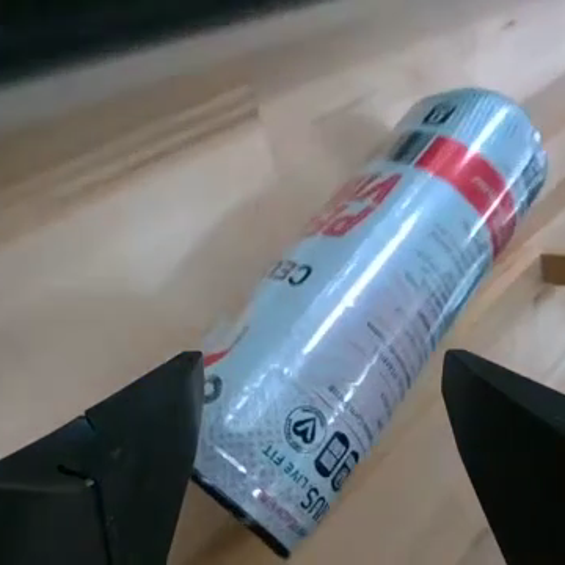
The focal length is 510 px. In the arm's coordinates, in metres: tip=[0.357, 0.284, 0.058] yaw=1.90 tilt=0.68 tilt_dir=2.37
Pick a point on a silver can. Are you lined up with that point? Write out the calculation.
Silver can: at (382, 298)
Spot straight below the gripper: (293, 364)
Gap right in the image ≈ 0.026 m
Gap up in the image ≈ 0.014 m
Image right, in the arm's axes = (cos(yaw), sin(yaw)) = (cos(1.90), sin(1.90)) = (-0.323, 0.946)
Image up, in the arm's axes = (-sin(yaw), cos(yaw)) = (-0.946, -0.323)
Move = gap right × image right + gap up × image up = 0.026 × (-0.323, 0.946) + 0.014 × (-0.946, -0.323) = (-0.022, 0.020) m
New position = tip + move = (0.357, 0.284) + (-0.022, 0.020) = (0.335, 0.304) m
Length of the move = √((-0.022)² + 0.020²) = 0.030 m
Lined up (within 0.02 m)? 0.030 ≥ 0.02, so no
